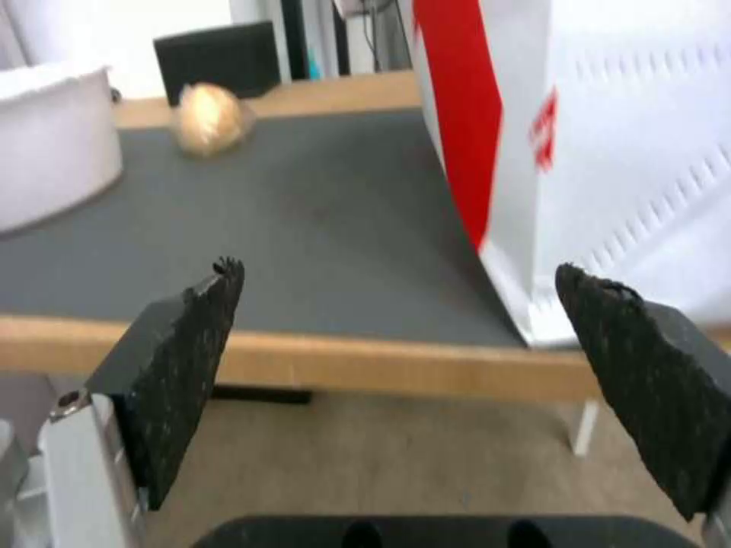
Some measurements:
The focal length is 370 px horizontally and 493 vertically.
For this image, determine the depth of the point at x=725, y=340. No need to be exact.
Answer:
I'd say 18 cm.
